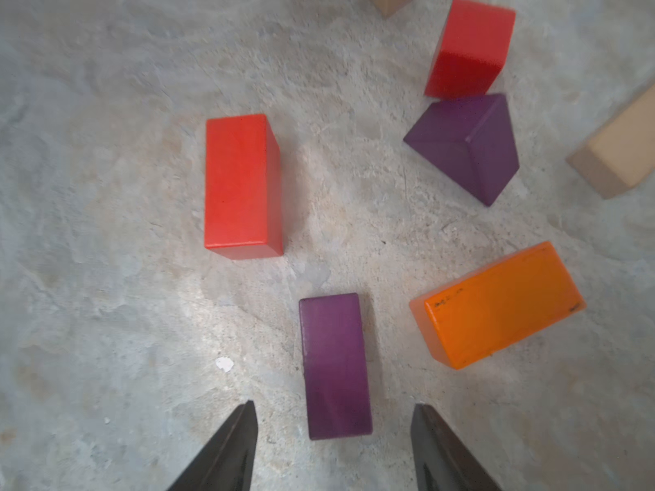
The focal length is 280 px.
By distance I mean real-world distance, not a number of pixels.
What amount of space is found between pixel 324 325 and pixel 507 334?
77 mm

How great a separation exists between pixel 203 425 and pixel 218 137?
0.133 metres

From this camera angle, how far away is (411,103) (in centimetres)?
16.0

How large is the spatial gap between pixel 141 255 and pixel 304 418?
0.399 ft

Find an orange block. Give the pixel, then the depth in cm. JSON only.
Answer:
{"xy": [501, 304], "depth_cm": 10.9}

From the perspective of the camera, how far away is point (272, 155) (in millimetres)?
140

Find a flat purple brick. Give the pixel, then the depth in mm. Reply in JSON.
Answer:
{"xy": [335, 365], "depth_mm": 125}

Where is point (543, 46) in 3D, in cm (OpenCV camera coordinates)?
(12.6, -10.8, 15.9)

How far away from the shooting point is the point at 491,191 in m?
0.141

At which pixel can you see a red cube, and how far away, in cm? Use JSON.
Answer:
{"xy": [469, 46], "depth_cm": 13.1}

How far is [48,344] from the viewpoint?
155 millimetres

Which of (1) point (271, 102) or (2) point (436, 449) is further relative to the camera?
(1) point (271, 102)

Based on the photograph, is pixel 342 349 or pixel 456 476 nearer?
pixel 456 476

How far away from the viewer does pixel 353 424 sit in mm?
120

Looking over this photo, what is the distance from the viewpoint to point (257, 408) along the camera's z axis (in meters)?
0.139

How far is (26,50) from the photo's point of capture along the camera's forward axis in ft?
0.627

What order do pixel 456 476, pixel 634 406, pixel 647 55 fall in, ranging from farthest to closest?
pixel 647 55 > pixel 634 406 > pixel 456 476

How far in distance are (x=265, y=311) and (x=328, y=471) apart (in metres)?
0.078

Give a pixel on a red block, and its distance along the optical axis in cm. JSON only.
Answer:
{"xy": [241, 187], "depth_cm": 12.8}

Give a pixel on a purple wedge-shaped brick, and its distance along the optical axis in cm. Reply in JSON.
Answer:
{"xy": [469, 144], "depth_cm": 12.4}

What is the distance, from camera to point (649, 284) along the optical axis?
13.2 centimetres

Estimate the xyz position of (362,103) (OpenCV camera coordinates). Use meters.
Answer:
(0.021, -0.077, 0.163)
